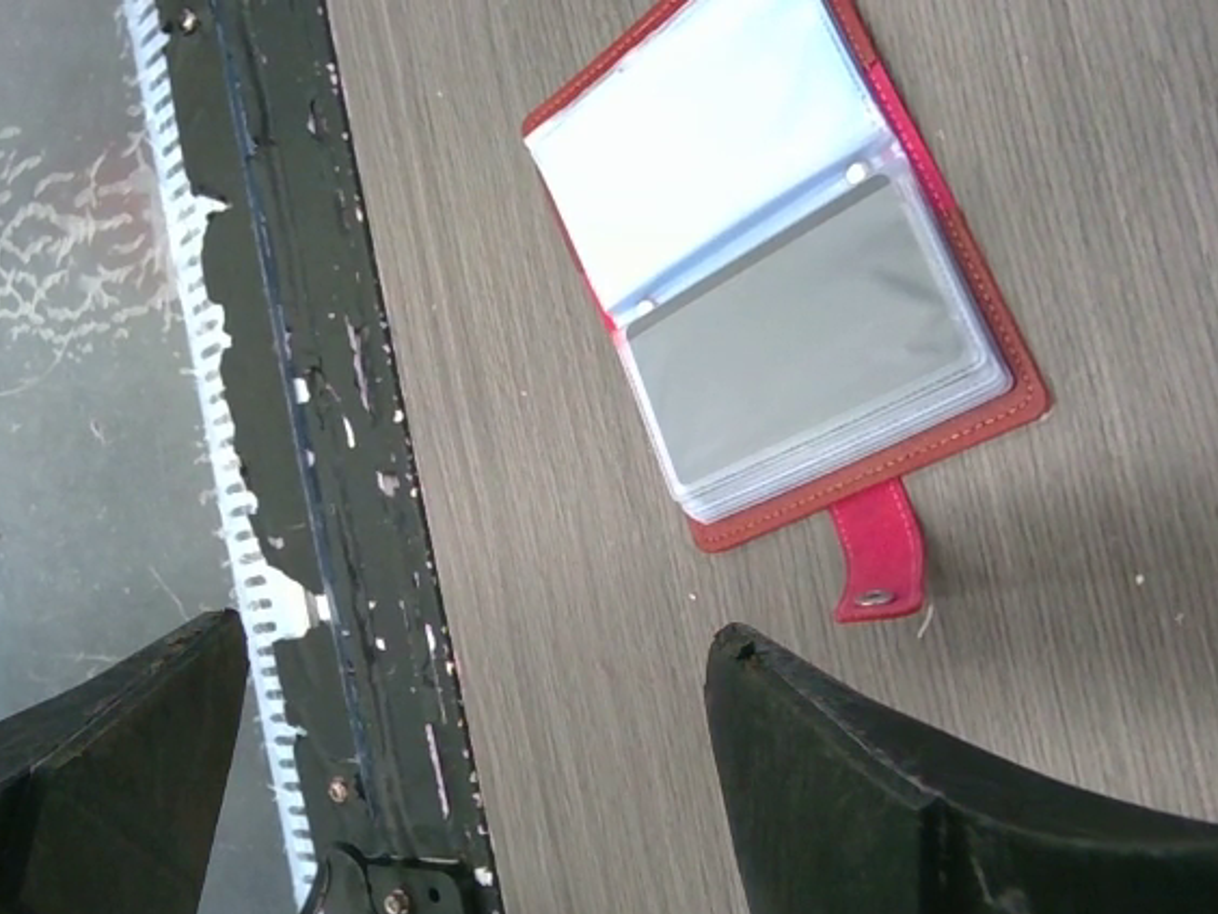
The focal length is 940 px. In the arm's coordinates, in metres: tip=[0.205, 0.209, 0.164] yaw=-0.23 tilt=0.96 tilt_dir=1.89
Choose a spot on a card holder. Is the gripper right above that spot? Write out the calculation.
Card holder: at (821, 351)
Where the gripper would land: (797, 548)
Error right in the picture ≈ 0.011 m
Error up in the picture ≈ 0.056 m
Picture right, in the arm's axes = (cos(yaw), sin(yaw)) = (cos(-0.23), sin(-0.23)) = (0.974, -0.228)
Picture up, in the arm's axes = (-sin(yaw), cos(yaw)) = (0.228, 0.974)
Move = error right × picture right + error up × picture up = 0.011 × (0.974, -0.228) + 0.056 × (0.228, 0.974) = (0.023, 0.052) m
Goal = tip + move = (0.205, 0.209) + (0.023, 0.052) = (0.228, 0.261) m
Length of the move = √(0.023² + 0.052²) = 0.057 m
Lined up (within 0.02 m)? 0.057 ≥ 0.02, so no
